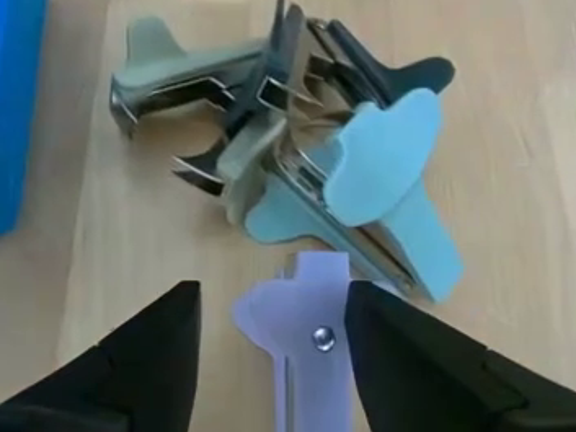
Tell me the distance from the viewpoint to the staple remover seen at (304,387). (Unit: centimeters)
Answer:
10.4
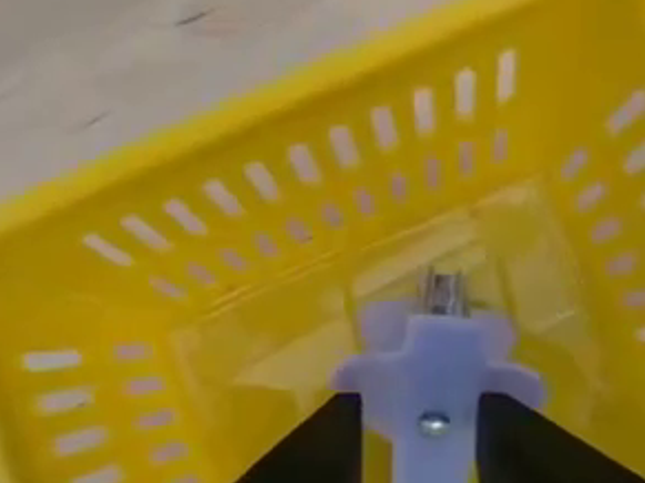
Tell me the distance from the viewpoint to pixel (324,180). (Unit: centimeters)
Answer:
12.4
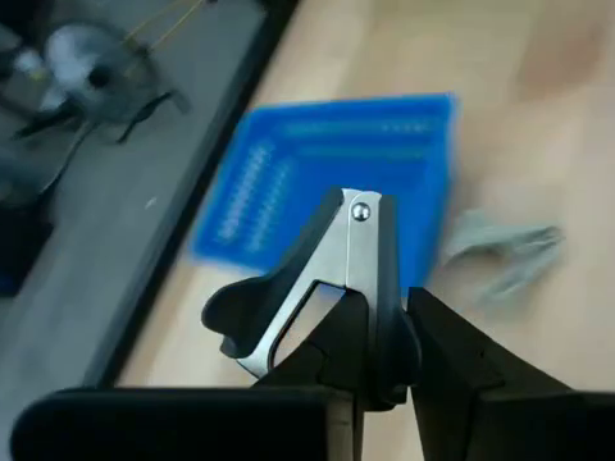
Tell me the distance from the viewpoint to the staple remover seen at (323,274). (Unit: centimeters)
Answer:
11.1
